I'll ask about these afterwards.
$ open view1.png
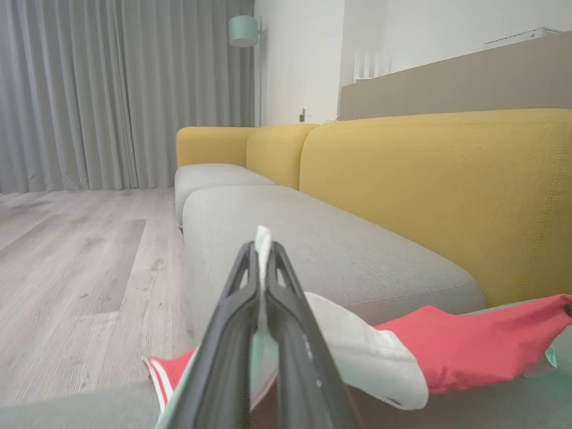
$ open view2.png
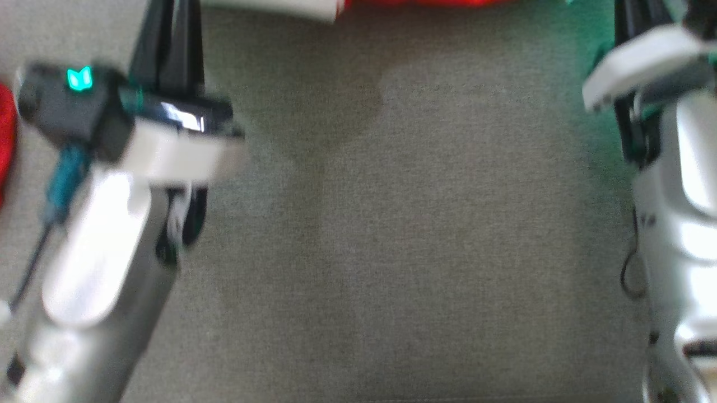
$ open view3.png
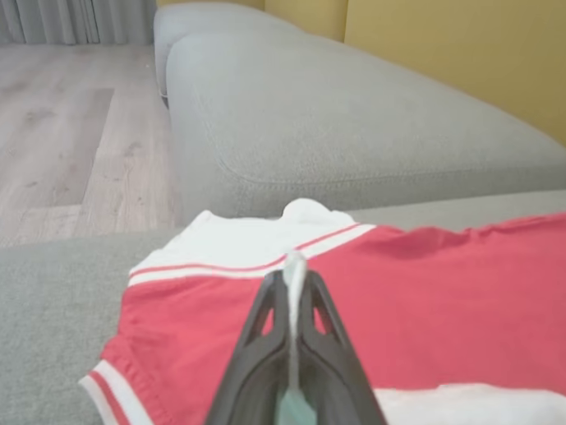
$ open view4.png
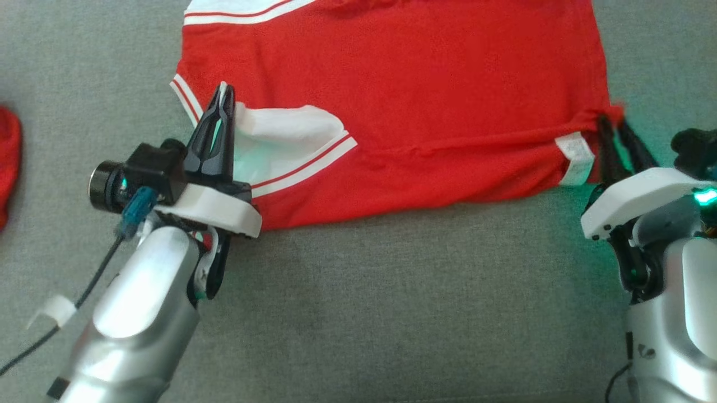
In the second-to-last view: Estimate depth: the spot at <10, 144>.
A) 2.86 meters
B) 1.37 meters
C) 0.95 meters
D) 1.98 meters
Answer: B)
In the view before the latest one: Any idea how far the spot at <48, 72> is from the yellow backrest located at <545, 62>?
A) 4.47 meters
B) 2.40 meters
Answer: B)
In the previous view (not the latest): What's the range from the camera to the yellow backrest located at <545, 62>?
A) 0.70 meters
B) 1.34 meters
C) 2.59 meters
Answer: A)
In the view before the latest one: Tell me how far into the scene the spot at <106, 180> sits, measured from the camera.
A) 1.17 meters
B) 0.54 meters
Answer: A)
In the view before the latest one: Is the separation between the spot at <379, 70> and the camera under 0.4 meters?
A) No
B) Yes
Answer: A)
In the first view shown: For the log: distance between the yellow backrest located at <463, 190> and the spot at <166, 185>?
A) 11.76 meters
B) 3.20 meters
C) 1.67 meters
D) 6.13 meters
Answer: B)
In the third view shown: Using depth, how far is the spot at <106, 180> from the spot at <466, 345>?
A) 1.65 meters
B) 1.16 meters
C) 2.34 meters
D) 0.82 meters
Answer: B)
